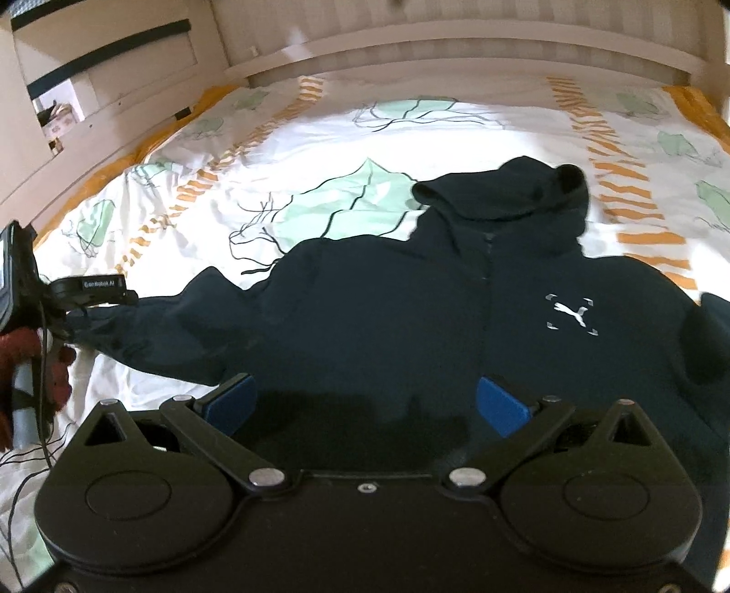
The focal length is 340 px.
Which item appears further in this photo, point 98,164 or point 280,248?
point 98,164

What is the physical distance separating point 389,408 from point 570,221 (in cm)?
26.7

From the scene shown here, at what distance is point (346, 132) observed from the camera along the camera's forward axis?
68.3cm

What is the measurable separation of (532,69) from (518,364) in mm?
962

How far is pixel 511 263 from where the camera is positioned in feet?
1.00

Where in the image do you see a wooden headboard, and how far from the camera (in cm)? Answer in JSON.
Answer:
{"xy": [456, 50], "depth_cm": 82.6}

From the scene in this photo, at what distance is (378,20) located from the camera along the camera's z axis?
825mm

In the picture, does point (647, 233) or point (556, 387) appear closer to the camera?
point (556, 387)

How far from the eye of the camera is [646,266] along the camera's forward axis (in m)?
0.25

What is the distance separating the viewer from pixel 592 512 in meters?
0.04

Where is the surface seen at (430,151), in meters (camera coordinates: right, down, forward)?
(0.108, -0.254, 0.532)

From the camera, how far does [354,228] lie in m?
0.42

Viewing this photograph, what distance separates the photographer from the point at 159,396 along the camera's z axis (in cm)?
27.5

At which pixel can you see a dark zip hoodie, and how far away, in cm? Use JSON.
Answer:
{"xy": [411, 319], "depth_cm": 28.4}

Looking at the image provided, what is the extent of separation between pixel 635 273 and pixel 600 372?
11.9cm

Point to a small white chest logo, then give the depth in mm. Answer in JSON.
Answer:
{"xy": [575, 314], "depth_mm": 246}

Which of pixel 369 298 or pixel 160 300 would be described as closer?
pixel 369 298

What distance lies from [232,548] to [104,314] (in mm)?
501

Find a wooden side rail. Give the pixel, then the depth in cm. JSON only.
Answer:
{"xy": [114, 114], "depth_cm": 71.4}

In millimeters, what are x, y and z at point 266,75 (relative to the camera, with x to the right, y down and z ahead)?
(-382, -859, 1049)

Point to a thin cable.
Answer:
[42, 438]

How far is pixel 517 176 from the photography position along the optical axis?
1.250 feet
